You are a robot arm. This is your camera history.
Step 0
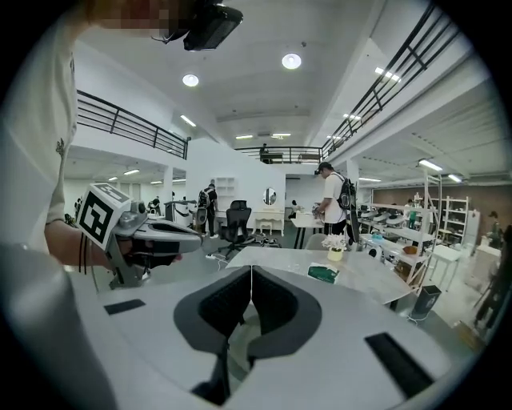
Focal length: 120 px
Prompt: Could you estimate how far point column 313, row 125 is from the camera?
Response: 5.49 meters.

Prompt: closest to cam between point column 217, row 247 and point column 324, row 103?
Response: Point column 217, row 247.

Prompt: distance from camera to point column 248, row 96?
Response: 4.41 meters.

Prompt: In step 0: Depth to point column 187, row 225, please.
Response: 3.74 meters.

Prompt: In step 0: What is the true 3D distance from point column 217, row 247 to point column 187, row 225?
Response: 1.67 meters.

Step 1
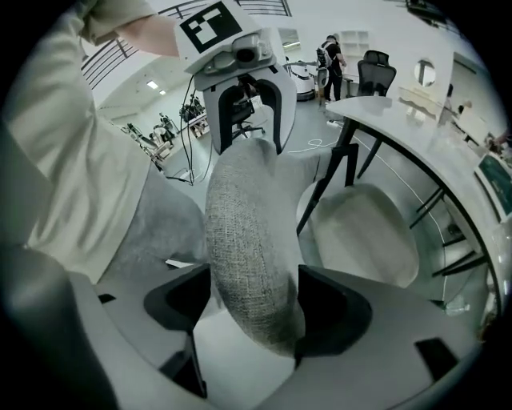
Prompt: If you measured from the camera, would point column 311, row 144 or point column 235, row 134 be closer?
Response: Point column 311, row 144.

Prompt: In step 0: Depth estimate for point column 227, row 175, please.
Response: 4.25 meters.

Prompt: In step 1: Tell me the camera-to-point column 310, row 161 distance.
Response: 0.31 meters.

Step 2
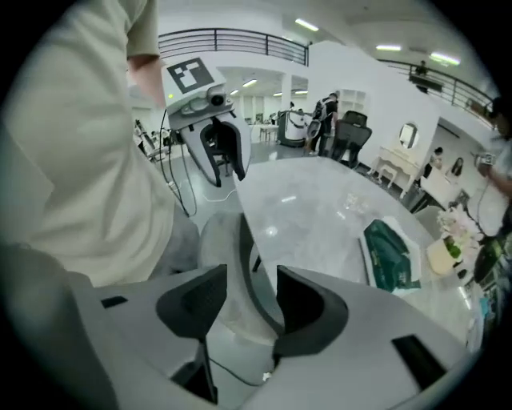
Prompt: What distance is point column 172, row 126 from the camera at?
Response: 0.14 meters.

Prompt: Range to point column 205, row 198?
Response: 1.66 meters.

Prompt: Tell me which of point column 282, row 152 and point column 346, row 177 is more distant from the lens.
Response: Point column 282, row 152.

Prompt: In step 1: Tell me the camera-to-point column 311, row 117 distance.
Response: 1.88 meters.

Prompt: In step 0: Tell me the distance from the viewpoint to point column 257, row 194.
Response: 4.15 meters.

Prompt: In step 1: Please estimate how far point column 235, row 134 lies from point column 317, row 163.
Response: 1.94 meters.

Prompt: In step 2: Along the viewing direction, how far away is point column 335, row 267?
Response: 0.21 meters.

